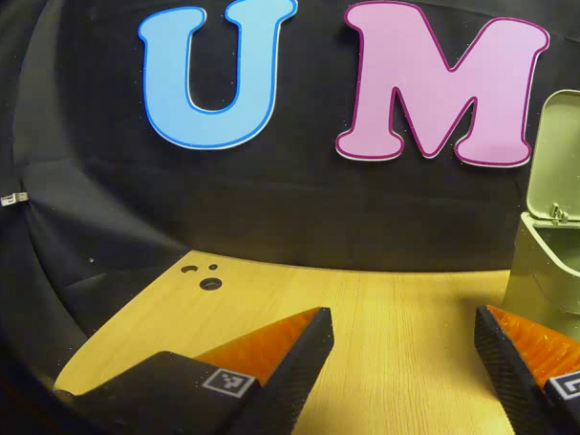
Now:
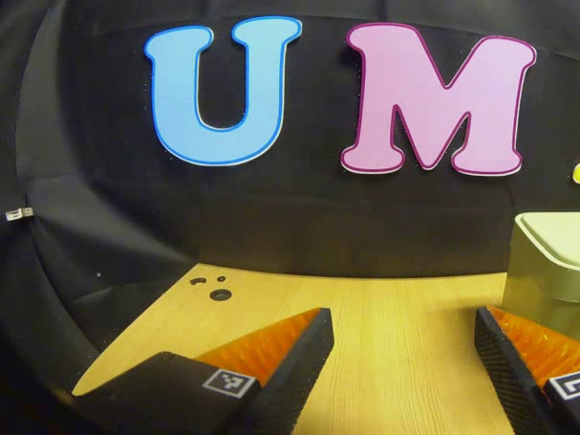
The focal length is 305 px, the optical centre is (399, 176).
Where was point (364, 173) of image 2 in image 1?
[360, 160]
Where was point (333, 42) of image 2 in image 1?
[331, 21]
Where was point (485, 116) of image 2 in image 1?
[493, 102]
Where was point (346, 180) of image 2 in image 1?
[341, 167]
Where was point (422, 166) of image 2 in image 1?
[423, 154]
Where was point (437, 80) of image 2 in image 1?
[441, 62]
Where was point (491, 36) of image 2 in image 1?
[501, 18]
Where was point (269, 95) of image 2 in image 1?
[262, 75]
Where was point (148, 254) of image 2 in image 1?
[141, 241]
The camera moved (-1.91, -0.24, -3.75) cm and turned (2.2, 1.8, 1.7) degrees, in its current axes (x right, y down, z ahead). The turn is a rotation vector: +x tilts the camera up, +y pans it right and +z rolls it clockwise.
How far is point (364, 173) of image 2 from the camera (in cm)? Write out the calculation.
Same point in image 1: (360, 160)
Lens distortion: small
Without the rotation = (360, 160) rotated by (-2.2, -1.8, -1.7) degrees = (350, 173)
Parallax in x = 350 - 364 = -14 px
Pixels from centre = 350 - 399 = -49 px
Depth = (focal length · move right - pixels from centre · move ahead) / parallax = (305 · (-1.91) - (-49) · (-3.75)) / (-14) = (-582.55 - 183.75) / (-14) = -766.3 / (-14) = 54.7 cm
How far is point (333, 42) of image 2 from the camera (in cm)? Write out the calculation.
Same point in image 1: (331, 21)
Lens distortion: too large to triangulate
Depth ≈ 46.7 cm
